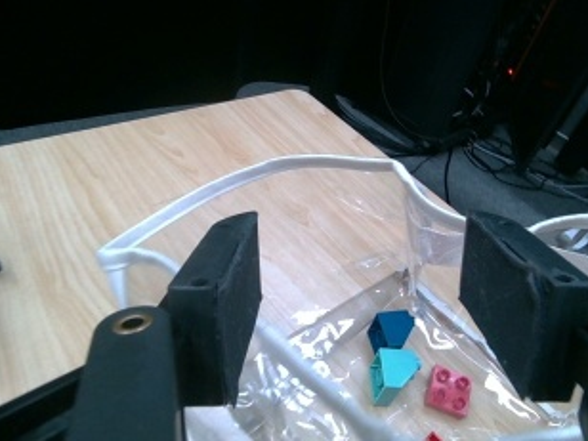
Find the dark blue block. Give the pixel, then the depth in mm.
column 392, row 329, 335 millimetres
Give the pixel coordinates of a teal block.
column 392, row 373
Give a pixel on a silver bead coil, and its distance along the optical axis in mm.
Not in the image.
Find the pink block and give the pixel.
column 447, row 388
